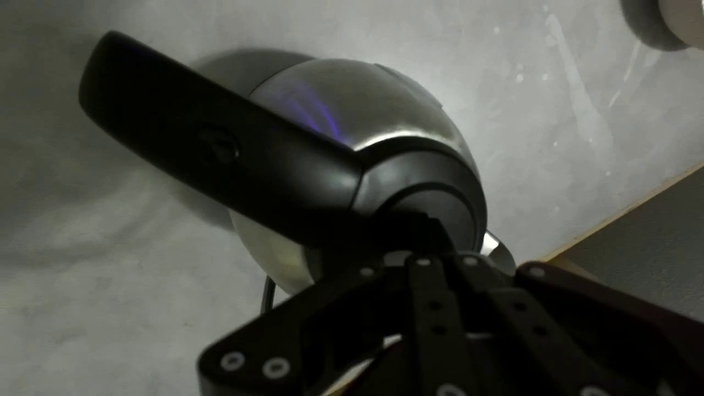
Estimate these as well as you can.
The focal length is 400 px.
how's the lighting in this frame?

Dim and uneven, with deep shadows

Is the spot at pixel x=160, y=320 set back farther from the camera than the spot at pixel x=599, y=204? True or false?

False

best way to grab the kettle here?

By its black handle, keeping it level

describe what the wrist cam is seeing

A black gripper is over a metal kettle with a black handle and lid, sitting on a mottled grey surface.

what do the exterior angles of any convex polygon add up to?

They always add up to 360 degrees, taking one at each vertex.

Tell me the distance from the viewpoint to the lid near x=448, y=205. Report lengths in mm. Digits only.

163

In terms of distance from the camera, by what margin does the spot at pixel x=91, y=191 exceed the spot at pixel x=489, y=335? Report lengths in mm. Digits only.

247

